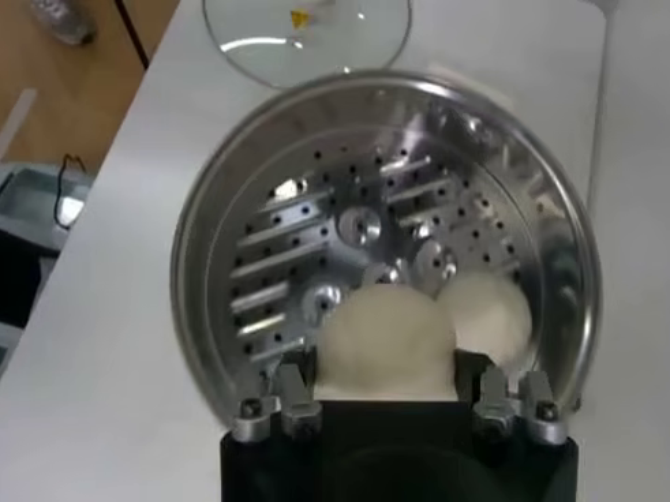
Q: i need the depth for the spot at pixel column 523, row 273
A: 0.372 meters
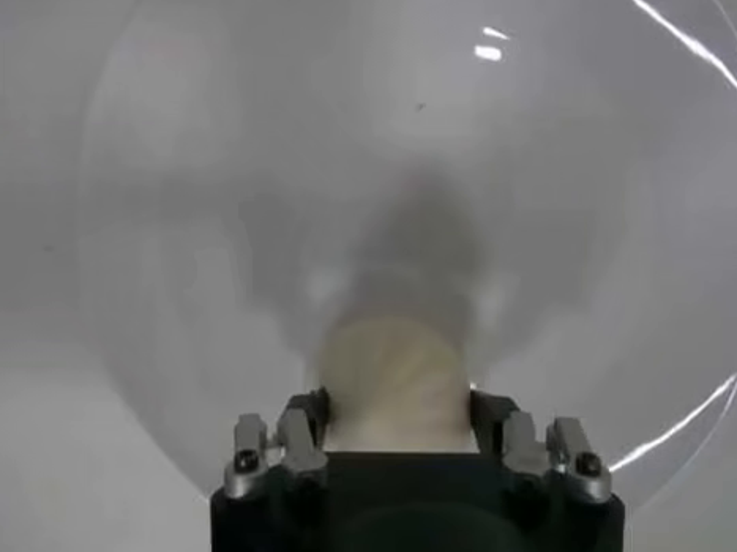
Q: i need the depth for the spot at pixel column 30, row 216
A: 0.253 meters
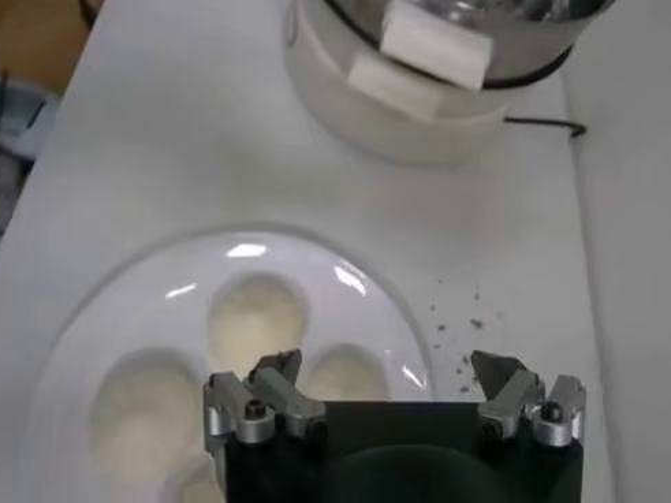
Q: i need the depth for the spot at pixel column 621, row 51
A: 0.530 meters
